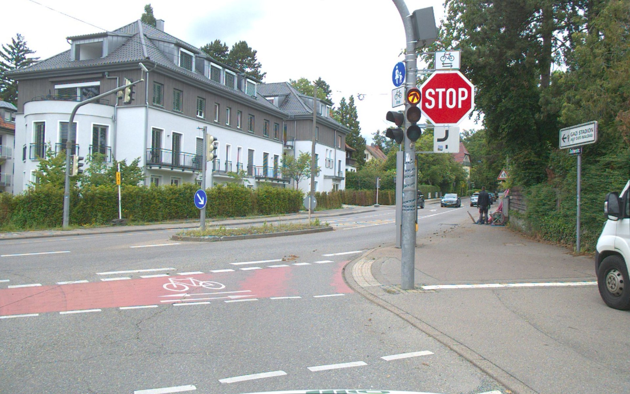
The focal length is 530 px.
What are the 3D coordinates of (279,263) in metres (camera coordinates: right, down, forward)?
(-0.91, 1.48, 11.78)

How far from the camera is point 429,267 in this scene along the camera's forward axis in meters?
11.4

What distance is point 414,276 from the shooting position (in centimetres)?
974

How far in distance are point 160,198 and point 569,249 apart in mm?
21443

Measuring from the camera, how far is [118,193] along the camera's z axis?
27.3 metres

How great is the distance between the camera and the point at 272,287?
8.81 meters

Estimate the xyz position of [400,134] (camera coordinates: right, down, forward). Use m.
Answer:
(1.36, -0.95, 8.94)

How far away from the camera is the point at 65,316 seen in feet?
21.5

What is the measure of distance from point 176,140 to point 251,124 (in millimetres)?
11307

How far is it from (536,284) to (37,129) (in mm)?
34572

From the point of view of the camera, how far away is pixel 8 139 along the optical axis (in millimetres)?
56992

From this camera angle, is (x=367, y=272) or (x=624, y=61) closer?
(x=367, y=272)

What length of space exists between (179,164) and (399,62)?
105ft

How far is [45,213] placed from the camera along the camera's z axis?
24.7 meters

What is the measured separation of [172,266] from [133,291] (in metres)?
2.87

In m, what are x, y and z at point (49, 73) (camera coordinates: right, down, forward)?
(-19.40, -8.20, 37.91)

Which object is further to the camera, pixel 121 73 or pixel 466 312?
pixel 121 73

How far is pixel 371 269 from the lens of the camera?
37.0 ft

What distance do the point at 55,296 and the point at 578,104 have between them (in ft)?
46.1

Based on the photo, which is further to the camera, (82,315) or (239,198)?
(239,198)

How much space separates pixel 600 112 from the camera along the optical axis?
44.7ft

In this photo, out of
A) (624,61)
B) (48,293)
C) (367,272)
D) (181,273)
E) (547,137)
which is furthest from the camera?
(547,137)

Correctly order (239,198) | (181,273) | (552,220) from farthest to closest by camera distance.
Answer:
(239,198), (552,220), (181,273)
